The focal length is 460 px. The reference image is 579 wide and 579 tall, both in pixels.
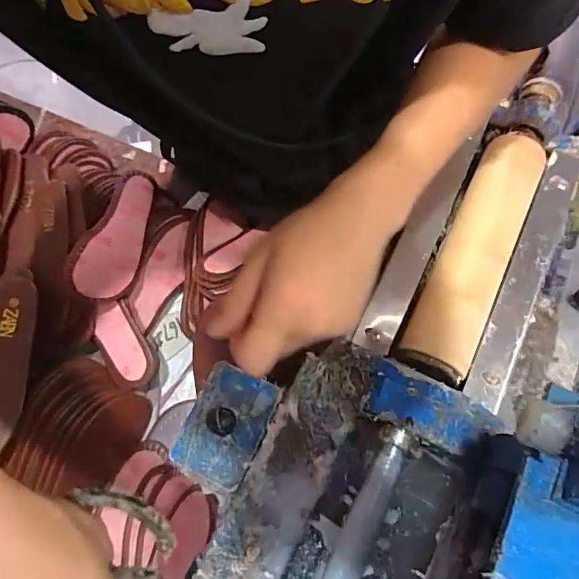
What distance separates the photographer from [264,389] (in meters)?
0.363

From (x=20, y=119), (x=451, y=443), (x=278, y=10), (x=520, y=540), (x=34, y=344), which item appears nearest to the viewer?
(x=520, y=540)

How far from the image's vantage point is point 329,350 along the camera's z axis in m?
0.370

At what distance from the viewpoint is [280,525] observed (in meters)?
0.324

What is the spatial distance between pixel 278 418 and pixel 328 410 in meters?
0.039

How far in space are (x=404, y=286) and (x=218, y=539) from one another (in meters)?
0.244

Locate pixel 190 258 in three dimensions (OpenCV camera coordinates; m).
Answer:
(-0.134, -0.043, 0.621)

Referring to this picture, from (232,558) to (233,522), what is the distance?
2.2 cm

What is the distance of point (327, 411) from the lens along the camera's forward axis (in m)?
0.354

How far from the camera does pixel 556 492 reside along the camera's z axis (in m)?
0.184

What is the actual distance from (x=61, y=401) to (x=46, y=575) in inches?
14.79

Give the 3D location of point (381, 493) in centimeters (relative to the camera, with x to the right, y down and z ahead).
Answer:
(6.6, 14.5, 32.5)

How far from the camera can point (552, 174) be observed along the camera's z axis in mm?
435

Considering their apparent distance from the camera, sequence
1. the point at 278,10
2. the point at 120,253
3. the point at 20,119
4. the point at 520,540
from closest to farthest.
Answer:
the point at 520,540
the point at 278,10
the point at 120,253
the point at 20,119

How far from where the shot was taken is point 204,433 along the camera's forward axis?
35.2 cm

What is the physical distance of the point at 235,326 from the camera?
292mm

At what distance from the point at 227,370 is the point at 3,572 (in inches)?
7.94

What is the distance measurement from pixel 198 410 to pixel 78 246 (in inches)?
12.36

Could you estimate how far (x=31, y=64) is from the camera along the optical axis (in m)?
1.676

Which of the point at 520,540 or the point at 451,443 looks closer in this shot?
the point at 520,540

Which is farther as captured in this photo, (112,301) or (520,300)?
(112,301)

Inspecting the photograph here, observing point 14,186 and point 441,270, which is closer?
point 441,270

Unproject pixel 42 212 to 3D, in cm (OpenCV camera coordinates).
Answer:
(-32.9, -10.3, 60.6)
